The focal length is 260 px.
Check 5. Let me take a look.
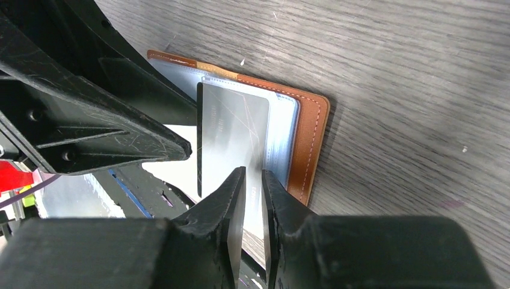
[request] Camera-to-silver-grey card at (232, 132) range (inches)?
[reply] 6.1
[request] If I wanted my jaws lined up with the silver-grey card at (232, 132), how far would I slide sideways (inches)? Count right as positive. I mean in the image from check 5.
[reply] -0.5
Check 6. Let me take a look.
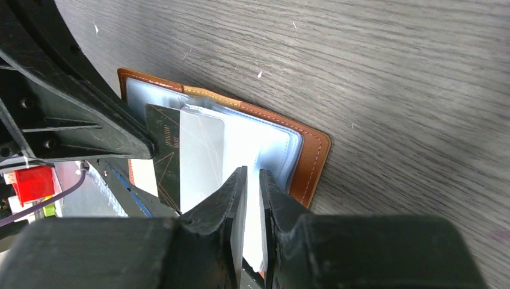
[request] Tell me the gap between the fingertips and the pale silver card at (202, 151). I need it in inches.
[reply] 1.5
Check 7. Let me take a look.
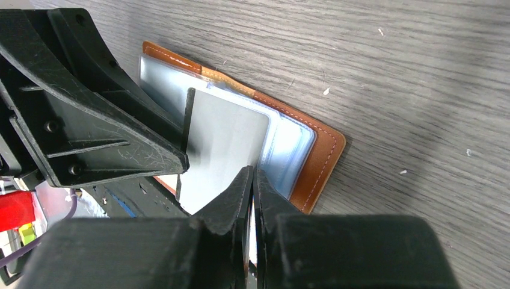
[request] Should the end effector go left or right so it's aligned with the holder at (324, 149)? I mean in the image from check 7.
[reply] right
